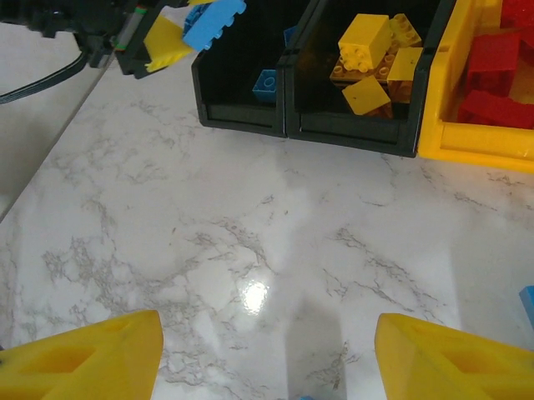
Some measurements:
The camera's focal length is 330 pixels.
Sweeping left in the camera image, does the gripper travel toward or away from the long blue lego at pixel (206,20)?
Toward
If the yellow brick at pixel (364,43) were moved to the opposite side of the gripper, would it then be to the right of the gripper from the camera's view?
No
Exchanging the yellow brick at pixel (364,43) with the small blue brick at pixel (264,91), does the yellow brick at pixel (364,43) travel toward the image's left or right side?
Left
Which of the gripper's sides, left or right, faces the long blue lego at pixel (206,20) from the wrist camera's view?
Left
After rotating the image 180 degrees, would the long blue lego at pixel (206,20) be shown lower than the small blue brick at pixel (264,91)?
Yes
If this photo were turned upside down, which would then appear higher in it: the small blue brick at pixel (264,91) or the long blue lego at pixel (206,20)?
The small blue brick
